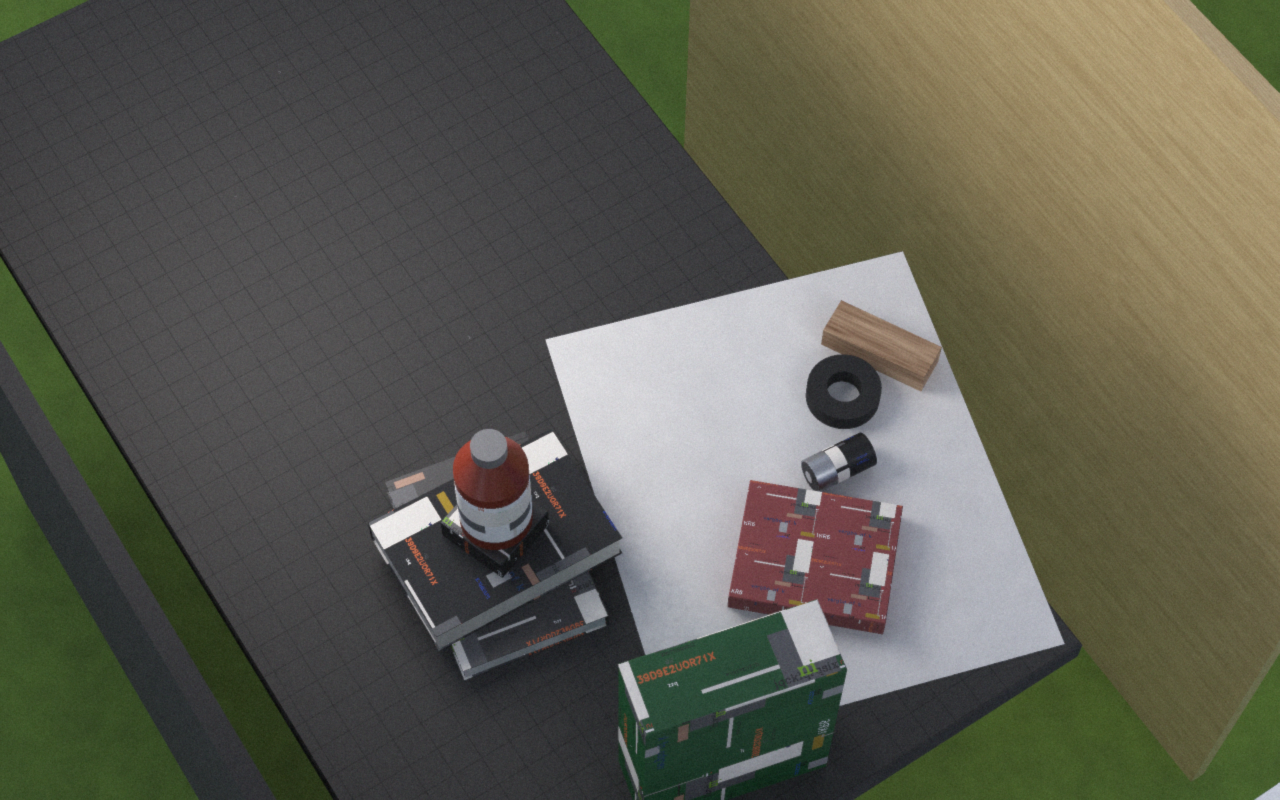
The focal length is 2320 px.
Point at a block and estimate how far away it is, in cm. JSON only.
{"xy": [881, 345], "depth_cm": 214.6}
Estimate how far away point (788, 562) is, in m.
2.04
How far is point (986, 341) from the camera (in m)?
2.76
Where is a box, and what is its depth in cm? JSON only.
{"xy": [816, 555], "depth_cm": 204.5}
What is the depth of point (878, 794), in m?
2.86
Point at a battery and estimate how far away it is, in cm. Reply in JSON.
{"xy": [839, 462], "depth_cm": 208.1}
